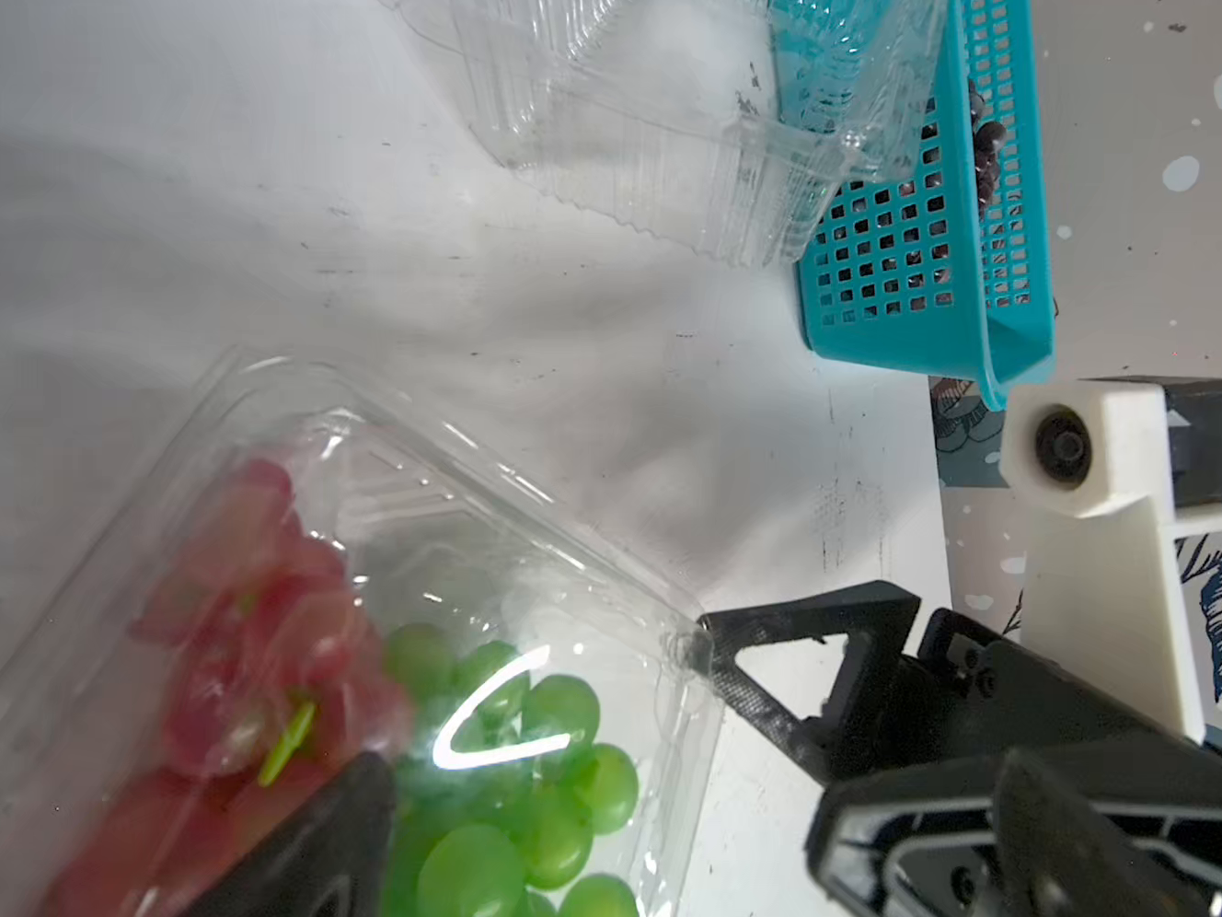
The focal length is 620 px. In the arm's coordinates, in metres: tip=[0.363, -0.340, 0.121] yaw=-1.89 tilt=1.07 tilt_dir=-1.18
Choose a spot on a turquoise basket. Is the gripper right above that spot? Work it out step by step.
Turquoise basket: pixel (927, 288)
Going straight down, the gripper lands at: (350, 680)
Error right in the picture ≈ 0.225 m
Error up in the picture ≈ 0.142 m
Picture right, in the arm's axes = (cos(yaw), sin(yaw)) = (cos(-1.89), sin(-1.89)) = (-0.314, -0.949)
Picture up, in the arm's axes = (-sin(yaw), cos(yaw)) = (0.949, -0.314)
Move = error right * picture right + error up * picture up = 0.225 * (-0.314, -0.949) + 0.142 * (0.949, -0.314) = (0.064, -0.258) m
Goal = tip + move = (0.363, -0.340) + (0.064, -0.258) = (0.427, -0.598) m
Distance to move = sqrt(0.064^2 + (-0.258)^2) = 0.266 m
Lined up (within 0.02 m)? 0.266 >= 0.02, so no
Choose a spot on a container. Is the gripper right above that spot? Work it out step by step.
Container: pixel (682, 46)
Going straight down, the gripper lands at: (350, 680)
Error right in the picture ≈ 0.129 m
Error up in the picture ≈ 0.240 m
Picture right, in the arm's axes = (cos(yaw), sin(yaw)) = (cos(-1.89), sin(-1.89)) = (-0.314, -0.949)
Picture up, in the arm's axes = (-sin(yaw), cos(yaw)) = (0.949, -0.314)
Move = error right * picture right + error up * picture up = 0.129 * (-0.314, -0.949) + 0.240 * (0.949, -0.314) = (0.187, -0.198) m
Goal = tip + move = (0.363, -0.340) + (0.187, -0.198) = (0.550, -0.538) m
Distance to move = sqrt(0.187^2 + (-0.198)^2) = 0.272 m
Lined up (within 0.02 m)? 0.272 >= 0.02, so no
